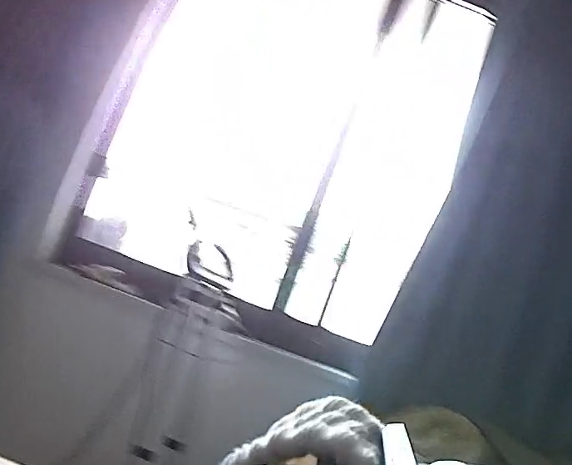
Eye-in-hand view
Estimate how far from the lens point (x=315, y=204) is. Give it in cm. Roughly 206.6 cm
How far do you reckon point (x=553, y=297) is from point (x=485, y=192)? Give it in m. Roughly 0.387 m
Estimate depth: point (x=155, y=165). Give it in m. Roughly 2.124 m
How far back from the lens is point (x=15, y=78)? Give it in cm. Roughly 194.0 cm
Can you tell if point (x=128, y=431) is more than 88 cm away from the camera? Yes
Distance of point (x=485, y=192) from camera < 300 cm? Yes
